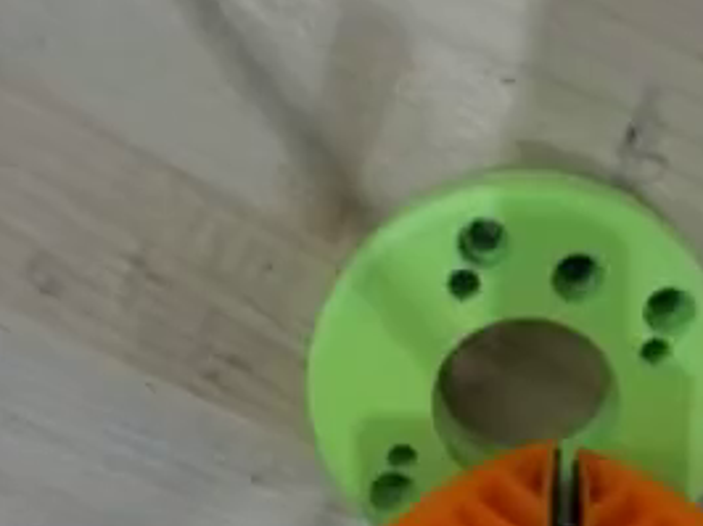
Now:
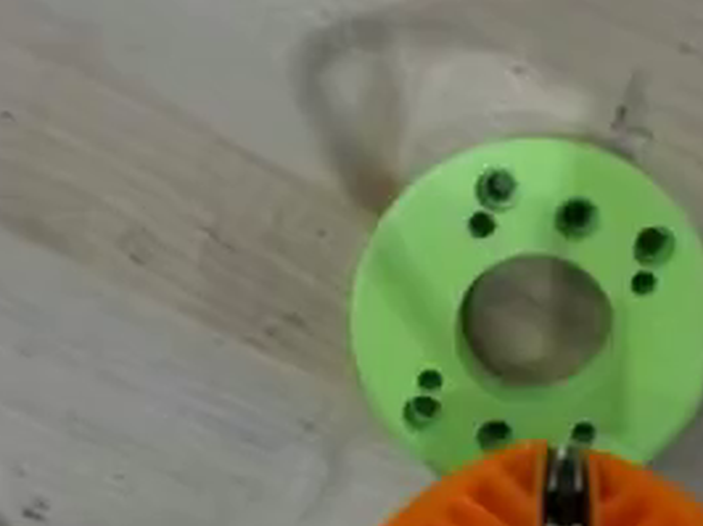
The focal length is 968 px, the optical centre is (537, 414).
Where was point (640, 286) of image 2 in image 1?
[651, 354]
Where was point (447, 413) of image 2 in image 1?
[418, 485]
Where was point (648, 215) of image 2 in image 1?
[662, 272]
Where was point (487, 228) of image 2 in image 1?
[470, 287]
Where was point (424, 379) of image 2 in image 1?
[394, 453]
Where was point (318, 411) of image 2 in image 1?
[268, 463]
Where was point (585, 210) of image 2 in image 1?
[587, 266]
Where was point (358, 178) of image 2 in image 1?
[314, 201]
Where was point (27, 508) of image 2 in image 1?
out of view
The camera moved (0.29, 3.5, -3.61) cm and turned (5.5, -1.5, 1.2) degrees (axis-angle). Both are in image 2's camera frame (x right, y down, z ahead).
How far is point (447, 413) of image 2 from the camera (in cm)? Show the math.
Match in image 1: (418, 485)
Lens distortion: small
With the camera's turn undone = (418, 485) rotated by (-5.5, 1.5, -1.2) degrees = (445, 581)
Shift in y = 581 - 413 = 168 px
Pixels from centre = 581 - 414 = 167 px
Depth = (focal length · move down - pixels from centre · move ahead) / shift = (968 · 3.5 - 167 · (-3.61)) / 168 = (3388 - (-602.87)) / 168 = 3990.87 / 168 = 23.8 cm
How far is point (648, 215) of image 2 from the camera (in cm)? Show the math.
Match in image 1: (662, 272)
Lens distortion: small
With the camera's turn undone = (662, 272) rotated by (-5.5, 1.5, -1.2) degrees = (685, 363)
Shift in y = 363 - 215 = 148 px
Pixels from centre = 363 - 414 = -51 px
Depth = (focal length · move down - pixels from centre · move ahead) / shift = (968 · 3.5 - (-51) · (-3.61)) / 148 = (3388 - 184.11) / 148 = 3203.89 / 148 = 21.6 cm
